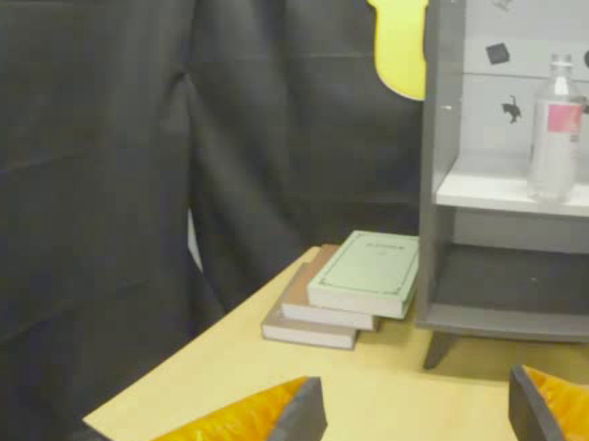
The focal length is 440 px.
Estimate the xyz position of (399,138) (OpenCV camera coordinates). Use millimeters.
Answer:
(255, -230, 1019)

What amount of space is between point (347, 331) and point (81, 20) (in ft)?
3.348

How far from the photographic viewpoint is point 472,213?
2.596ft

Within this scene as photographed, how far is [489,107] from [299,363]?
0.652 m

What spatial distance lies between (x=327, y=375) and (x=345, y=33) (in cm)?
89.6

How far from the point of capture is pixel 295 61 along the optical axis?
3.499ft

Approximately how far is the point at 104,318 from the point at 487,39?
1.220 meters

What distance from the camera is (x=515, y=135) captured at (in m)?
0.723

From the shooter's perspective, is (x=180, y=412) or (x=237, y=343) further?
(x=237, y=343)

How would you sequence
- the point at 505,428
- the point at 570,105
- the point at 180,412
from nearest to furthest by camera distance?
1. the point at 570,105
2. the point at 505,428
3. the point at 180,412

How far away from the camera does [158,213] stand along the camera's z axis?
1.207 meters

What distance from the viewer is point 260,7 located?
1.079 m

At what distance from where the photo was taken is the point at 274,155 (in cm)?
117.0

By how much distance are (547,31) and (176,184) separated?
1.049 metres

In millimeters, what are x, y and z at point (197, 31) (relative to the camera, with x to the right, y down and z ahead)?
(-320, -609, 1151)

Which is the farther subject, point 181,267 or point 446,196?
point 181,267

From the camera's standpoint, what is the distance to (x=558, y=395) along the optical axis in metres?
0.112

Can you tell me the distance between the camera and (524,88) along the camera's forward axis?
0.682 meters

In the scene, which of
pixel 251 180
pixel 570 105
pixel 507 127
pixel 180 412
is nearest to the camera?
pixel 570 105

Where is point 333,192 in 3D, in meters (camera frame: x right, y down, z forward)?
(0.101, -0.084, 1.135)

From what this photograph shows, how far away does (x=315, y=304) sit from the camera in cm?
81.0

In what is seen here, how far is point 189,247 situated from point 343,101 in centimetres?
70.6

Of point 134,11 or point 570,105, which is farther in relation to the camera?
point 134,11
